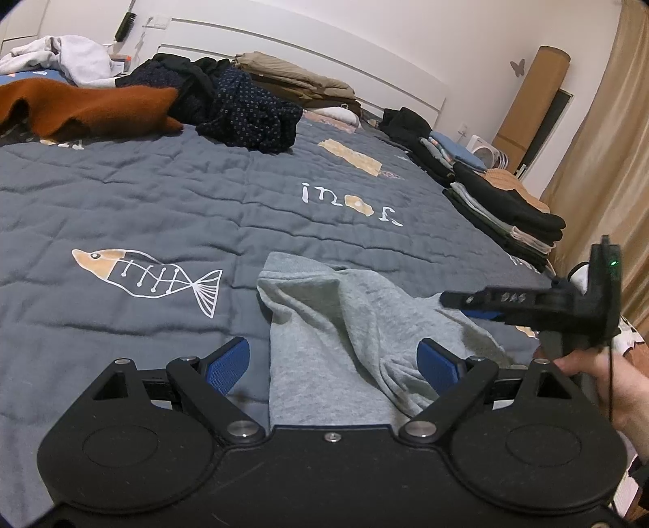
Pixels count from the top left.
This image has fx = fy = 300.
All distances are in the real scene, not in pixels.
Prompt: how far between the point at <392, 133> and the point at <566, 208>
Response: 109.9 cm

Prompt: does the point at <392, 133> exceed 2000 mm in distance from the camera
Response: No

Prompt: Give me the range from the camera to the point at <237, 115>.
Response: 50.0 cm

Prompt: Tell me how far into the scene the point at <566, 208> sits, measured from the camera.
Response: 132.4 cm

